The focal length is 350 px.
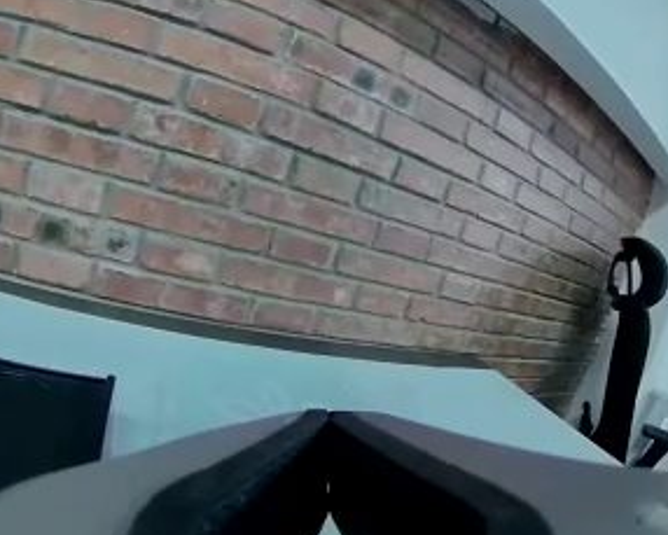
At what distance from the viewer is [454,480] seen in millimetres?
69

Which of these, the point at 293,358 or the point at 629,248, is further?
the point at 629,248

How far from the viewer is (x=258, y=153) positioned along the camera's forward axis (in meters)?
0.473

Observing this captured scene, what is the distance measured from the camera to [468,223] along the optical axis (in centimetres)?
65.5

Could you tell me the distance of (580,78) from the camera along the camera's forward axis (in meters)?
0.584

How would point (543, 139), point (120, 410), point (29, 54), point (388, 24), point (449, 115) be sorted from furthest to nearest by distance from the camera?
point (543, 139) > point (449, 115) > point (388, 24) > point (29, 54) > point (120, 410)

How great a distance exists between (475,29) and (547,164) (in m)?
0.340

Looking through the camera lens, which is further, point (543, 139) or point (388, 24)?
point (543, 139)

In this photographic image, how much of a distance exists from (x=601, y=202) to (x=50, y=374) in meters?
1.142

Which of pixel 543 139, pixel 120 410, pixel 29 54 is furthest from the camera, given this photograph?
pixel 543 139

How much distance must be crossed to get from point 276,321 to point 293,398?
17.5cm

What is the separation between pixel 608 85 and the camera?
0.561 m

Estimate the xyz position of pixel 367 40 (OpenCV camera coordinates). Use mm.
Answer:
(55, -347, 479)

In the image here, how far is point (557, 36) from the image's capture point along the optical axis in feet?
1.611

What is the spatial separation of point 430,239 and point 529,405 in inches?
14.12

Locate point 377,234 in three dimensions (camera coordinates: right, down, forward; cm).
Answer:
(7.3, -5.5, 58.6)

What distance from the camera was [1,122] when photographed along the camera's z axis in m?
0.328

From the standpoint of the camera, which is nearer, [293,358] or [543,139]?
[293,358]

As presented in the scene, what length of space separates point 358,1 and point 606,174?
798 millimetres

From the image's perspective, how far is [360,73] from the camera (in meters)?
0.492

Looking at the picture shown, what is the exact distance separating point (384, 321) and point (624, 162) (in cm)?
86.4

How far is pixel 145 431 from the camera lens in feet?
0.904

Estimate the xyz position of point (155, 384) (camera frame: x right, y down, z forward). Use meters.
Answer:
(-0.185, 0.125, 0.337)
